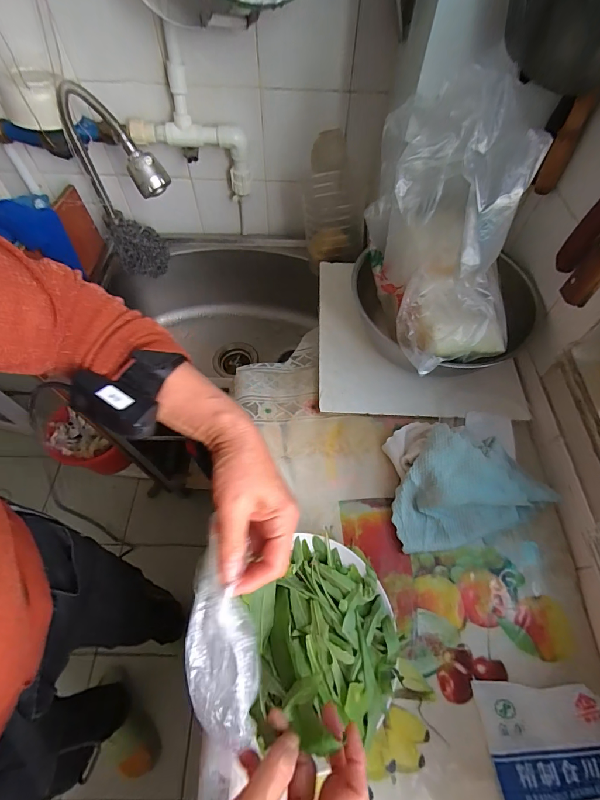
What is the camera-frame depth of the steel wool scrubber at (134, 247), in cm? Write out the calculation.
Edges: (111, 247), (168, 247)
Real span parallel to the image plane ≈ 11.4 cm
Span in pixels = 168 − 111 = 57 px
Focal length ≈ 360 px
Distance = focal length × real span ÷ span in pixels = 360 × 11.4 ÷ 57 = 72.0 cm
